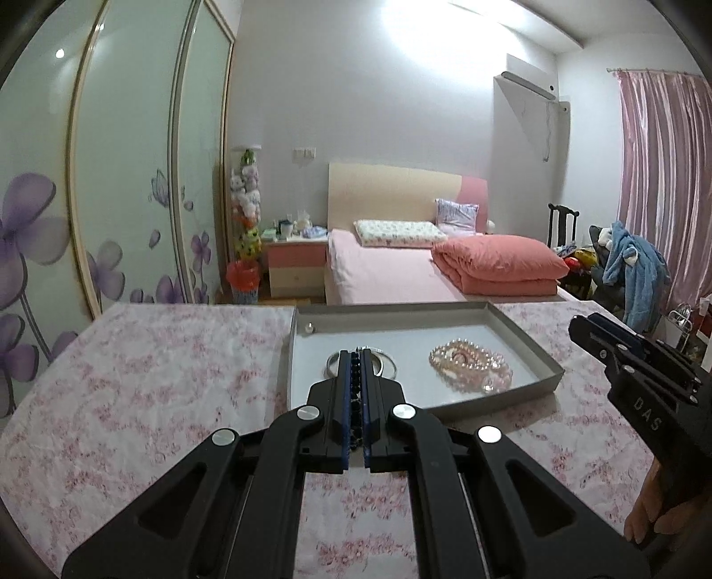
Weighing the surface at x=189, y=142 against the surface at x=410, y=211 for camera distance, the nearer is the surface at x=189, y=142.
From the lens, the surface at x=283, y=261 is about 6.6 feet away.
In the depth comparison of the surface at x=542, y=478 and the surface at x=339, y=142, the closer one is the surface at x=542, y=478.
